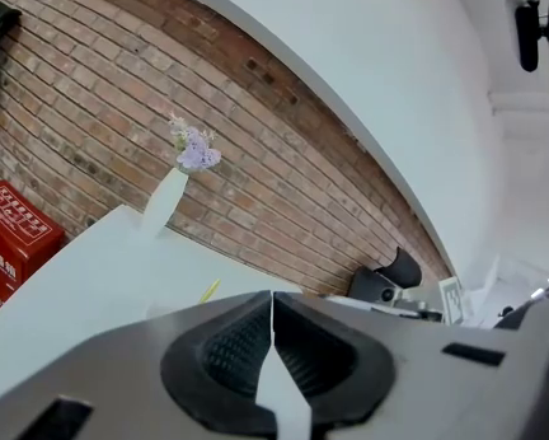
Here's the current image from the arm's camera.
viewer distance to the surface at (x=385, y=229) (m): 1.045
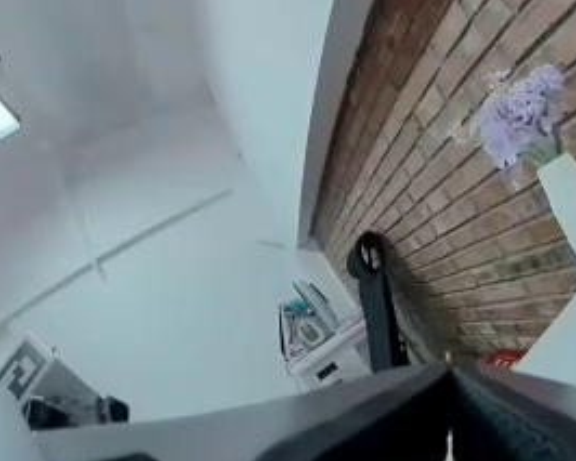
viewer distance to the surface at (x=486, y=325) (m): 0.869
